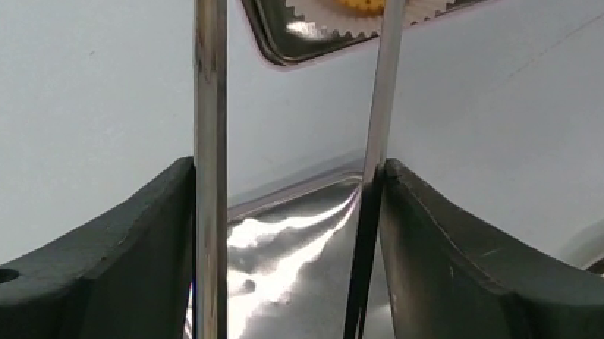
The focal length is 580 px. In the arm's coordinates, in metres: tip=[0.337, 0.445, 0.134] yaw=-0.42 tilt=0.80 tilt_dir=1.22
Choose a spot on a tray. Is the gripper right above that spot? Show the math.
Tray: pixel (296, 40)
Spot straight below the gripper: (308, 118)
Gap right in the picture ≈ -0.005 m
Gap up in the picture ≈ 0.035 m
Picture right, in the arm's axes = (cos(yaw), sin(yaw)) = (cos(-0.42), sin(-0.42)) = (0.913, -0.408)
Picture up, in the arm's axes = (-sin(yaw), cos(yaw)) = (0.408, 0.913)
Move = gap right × picture right + gap up × picture up = -0.005 × (0.913, -0.408) + 0.035 × (0.408, 0.913) = (0.010, 0.034) m
New position = tip + move = (0.337, 0.445) + (0.010, 0.034) = (0.347, 0.479) m
Distance to move = √(0.010² + 0.034²) = 0.035 m
Lined up (within 0.02 m)? 0.035 ≥ 0.02, so no
